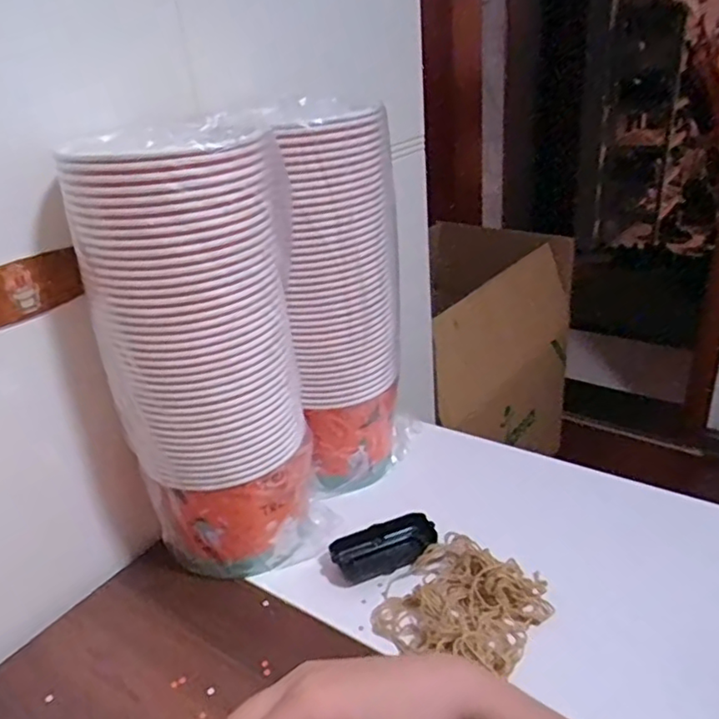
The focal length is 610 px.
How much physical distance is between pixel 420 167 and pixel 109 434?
0.63 meters

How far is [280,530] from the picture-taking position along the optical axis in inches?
24.74

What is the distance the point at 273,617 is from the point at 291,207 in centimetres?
39.0

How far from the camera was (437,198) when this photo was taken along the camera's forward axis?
2.10 m

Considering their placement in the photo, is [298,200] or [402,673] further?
[298,200]

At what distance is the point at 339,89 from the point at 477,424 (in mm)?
872

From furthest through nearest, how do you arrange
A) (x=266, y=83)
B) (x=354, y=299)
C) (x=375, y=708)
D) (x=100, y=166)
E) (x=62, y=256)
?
(x=266, y=83) → (x=354, y=299) → (x=62, y=256) → (x=100, y=166) → (x=375, y=708)

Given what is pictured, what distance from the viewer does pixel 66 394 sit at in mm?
611

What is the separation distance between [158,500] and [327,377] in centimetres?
20.8

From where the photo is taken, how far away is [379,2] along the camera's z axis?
0.92 metres

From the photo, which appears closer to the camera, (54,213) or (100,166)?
(100,166)

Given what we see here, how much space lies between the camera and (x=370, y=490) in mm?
750

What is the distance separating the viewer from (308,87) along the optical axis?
3.524 ft

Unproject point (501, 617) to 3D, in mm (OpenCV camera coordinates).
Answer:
(130, 236, 559)

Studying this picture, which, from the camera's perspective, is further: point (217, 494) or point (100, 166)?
point (217, 494)

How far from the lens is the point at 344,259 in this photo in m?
0.60

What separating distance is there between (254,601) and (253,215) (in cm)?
37.9

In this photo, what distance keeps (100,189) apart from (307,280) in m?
0.21

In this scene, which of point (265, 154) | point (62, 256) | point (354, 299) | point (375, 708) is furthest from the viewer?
point (354, 299)

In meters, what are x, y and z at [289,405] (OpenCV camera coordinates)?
(-0.068, 0.045, 0.588)

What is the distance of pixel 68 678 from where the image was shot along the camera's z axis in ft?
1.81

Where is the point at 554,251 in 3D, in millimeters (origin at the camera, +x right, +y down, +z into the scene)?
(553, -307, 1734)

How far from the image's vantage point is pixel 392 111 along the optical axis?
990mm
